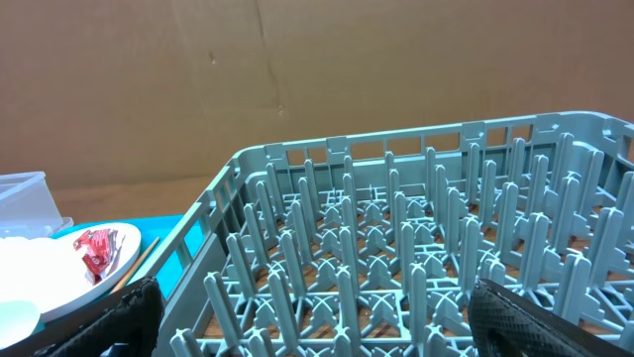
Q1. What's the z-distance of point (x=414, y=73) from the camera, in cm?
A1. About 53.9 cm

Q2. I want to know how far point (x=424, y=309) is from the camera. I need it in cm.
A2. About 23.5 cm

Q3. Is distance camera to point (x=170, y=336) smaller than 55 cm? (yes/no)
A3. Yes

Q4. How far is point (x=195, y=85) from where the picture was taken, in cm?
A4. About 60.1 cm

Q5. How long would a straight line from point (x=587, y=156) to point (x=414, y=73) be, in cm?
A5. About 26.8 cm

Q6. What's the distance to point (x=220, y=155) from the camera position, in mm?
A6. About 663 mm

